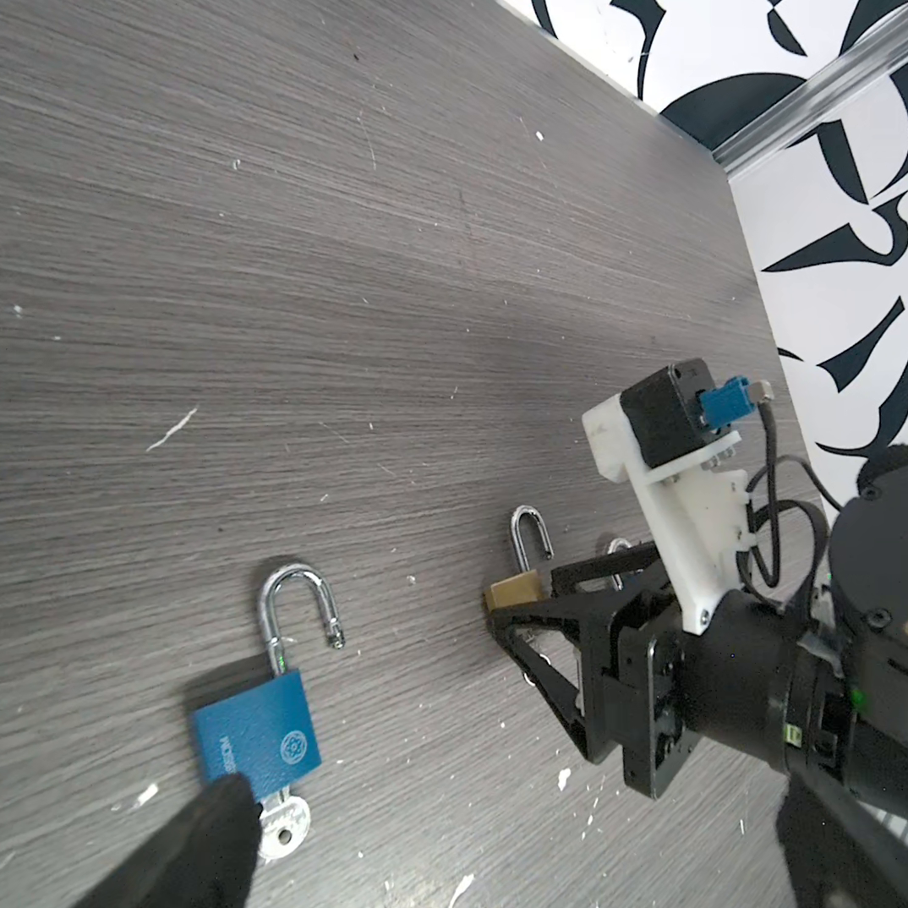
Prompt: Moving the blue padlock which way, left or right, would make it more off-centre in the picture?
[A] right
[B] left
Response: [B] left

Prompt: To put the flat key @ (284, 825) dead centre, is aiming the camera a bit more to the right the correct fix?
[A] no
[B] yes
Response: [A] no

